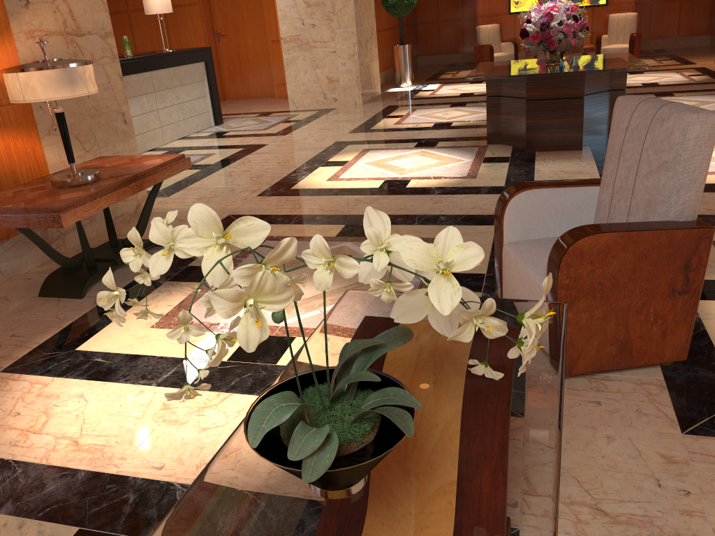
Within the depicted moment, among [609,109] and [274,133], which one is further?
[274,133]

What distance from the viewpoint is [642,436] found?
6.63ft

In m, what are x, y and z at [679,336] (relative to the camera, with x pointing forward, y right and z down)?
(2.30, 1.20, 0.34)

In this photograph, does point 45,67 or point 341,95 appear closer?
point 45,67

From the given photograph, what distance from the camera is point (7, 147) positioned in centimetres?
383

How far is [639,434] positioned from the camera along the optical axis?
2033 millimetres

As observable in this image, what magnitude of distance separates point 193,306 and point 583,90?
13.6ft

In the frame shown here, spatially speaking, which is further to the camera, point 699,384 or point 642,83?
point 642,83

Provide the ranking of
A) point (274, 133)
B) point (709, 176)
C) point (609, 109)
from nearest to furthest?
1. point (709, 176)
2. point (609, 109)
3. point (274, 133)

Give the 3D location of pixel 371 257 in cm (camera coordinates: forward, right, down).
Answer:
(104, 2, 2)

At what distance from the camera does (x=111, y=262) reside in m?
3.78

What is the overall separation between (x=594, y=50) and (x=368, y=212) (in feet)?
35.1

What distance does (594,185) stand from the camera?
9.00ft

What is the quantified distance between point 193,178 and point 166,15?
7.24m

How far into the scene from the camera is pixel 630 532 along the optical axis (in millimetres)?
1667

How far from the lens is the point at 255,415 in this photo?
3.31 ft

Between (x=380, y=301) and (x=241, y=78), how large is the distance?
11.3 metres

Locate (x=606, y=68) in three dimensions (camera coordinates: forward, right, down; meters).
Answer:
(5.52, 2.22, -1.56)

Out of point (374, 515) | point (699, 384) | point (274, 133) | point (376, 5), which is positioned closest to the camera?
point (374, 515)

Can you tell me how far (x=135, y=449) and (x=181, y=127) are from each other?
23.1 feet

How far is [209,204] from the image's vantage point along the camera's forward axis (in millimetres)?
5211

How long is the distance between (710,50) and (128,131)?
13.2m

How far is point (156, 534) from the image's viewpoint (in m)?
1.16
